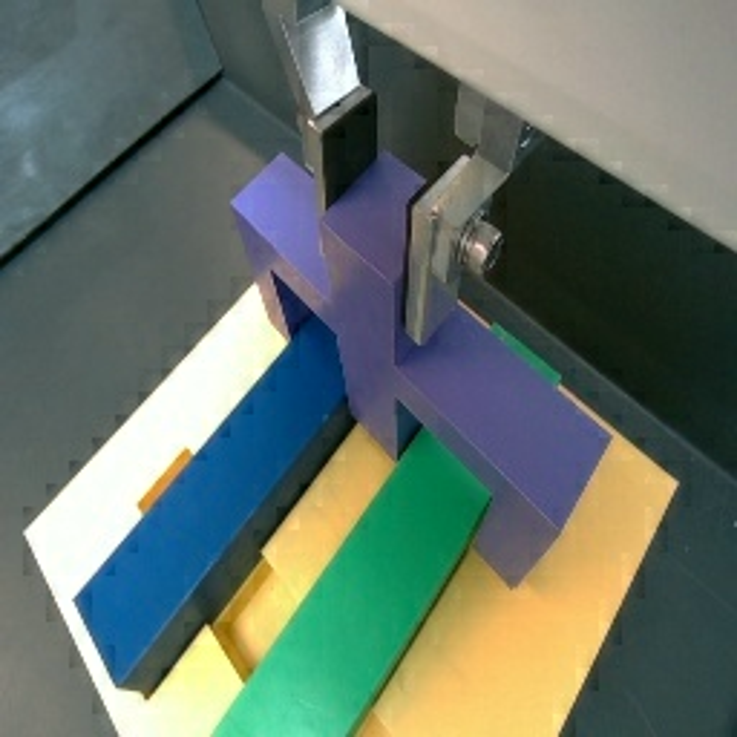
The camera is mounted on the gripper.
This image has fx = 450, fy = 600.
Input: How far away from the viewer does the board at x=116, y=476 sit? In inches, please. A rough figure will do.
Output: Approximately 9 inches.
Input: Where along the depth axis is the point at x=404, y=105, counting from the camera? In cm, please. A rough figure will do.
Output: Approximately 30 centimetres.
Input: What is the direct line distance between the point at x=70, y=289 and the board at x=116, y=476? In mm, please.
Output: Approximately 192 millimetres.
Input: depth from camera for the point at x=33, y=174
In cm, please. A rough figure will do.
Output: Approximately 39 centimetres.
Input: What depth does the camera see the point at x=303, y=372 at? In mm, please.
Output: Approximately 220 millimetres.
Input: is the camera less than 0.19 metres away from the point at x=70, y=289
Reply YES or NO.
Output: NO.
